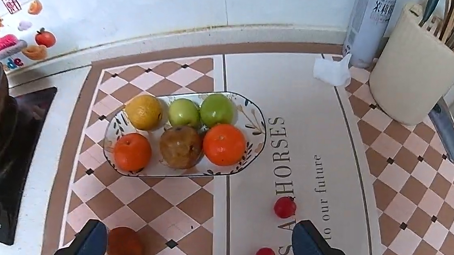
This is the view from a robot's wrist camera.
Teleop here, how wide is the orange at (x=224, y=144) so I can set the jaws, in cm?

6.2

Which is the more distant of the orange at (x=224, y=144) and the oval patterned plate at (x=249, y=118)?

oval patterned plate

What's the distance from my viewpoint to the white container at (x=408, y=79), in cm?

31.1

